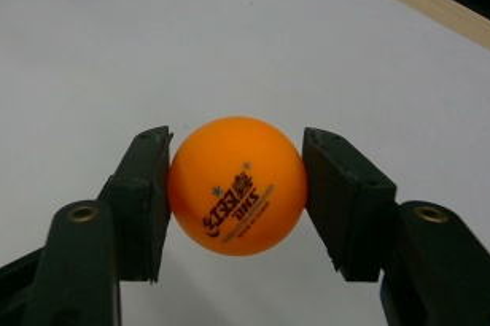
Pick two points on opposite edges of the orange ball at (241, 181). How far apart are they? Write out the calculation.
Actual size ≈ 3.4 cm
Opposite edges: (188, 234), (285, 138)
Size in the image = sqrt((285 - 188)^2 + (234 - 138)^2) = 136 px
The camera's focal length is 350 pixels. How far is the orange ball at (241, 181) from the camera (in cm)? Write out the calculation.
Distance = focal length * actual size / size in the image = 350 * 3.4 / 136 = 8.8 cm
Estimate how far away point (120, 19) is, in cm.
25.2
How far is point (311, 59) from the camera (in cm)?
25.0
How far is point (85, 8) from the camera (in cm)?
25.5
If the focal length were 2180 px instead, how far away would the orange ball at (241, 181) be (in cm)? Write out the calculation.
Distance = focal length * actual size / size in the image = 2180 * 3.4 / 136 = 54.5 cm
